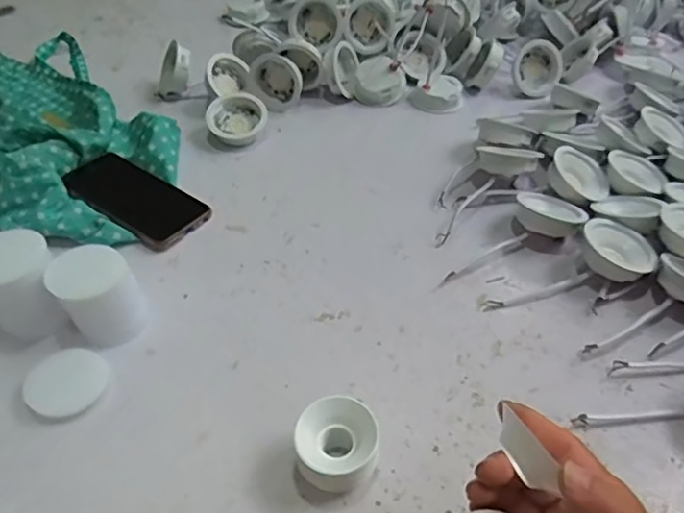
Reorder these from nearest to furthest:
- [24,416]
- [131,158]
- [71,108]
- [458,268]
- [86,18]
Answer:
[24,416] < [458,268] < [131,158] < [71,108] < [86,18]

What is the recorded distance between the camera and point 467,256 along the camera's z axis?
58.1 cm

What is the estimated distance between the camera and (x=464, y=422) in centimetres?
45.9

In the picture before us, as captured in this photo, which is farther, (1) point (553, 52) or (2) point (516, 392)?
(1) point (553, 52)

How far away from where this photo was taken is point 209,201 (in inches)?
25.52

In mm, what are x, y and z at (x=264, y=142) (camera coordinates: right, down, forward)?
(-94, -139, 730)

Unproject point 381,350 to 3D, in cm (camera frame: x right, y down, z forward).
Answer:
(3.5, 8.1, 51.0)

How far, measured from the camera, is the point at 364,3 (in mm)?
804

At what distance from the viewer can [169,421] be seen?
461mm

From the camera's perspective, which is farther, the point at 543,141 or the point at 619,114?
the point at 619,114

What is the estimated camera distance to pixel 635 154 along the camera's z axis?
0.662 metres

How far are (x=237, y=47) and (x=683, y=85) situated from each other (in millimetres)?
611

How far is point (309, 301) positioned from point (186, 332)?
0.366 ft

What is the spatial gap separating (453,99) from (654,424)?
0.475m

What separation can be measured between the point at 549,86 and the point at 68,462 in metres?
0.720

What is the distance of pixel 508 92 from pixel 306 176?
337 millimetres

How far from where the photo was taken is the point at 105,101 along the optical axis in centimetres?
72.4

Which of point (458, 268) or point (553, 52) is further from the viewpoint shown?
point (553, 52)

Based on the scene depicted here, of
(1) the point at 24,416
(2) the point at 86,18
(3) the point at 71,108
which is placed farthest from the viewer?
(2) the point at 86,18

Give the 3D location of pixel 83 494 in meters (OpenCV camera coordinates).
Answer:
(-0.181, 0.166, 0.422)

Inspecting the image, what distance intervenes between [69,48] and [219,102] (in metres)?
0.322

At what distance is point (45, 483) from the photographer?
42.8cm

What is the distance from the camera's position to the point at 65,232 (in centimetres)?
58.6
